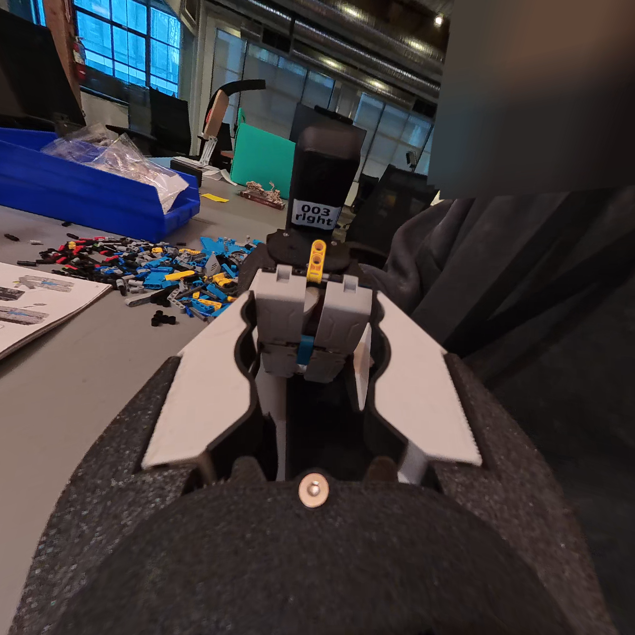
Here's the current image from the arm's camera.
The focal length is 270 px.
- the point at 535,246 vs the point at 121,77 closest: the point at 535,246
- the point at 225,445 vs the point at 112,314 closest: the point at 225,445
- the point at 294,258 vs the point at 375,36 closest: the point at 294,258
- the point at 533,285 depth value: 20.6 centimeters
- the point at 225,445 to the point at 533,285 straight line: 24.3 centimeters
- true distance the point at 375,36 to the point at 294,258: 555.2 centimeters
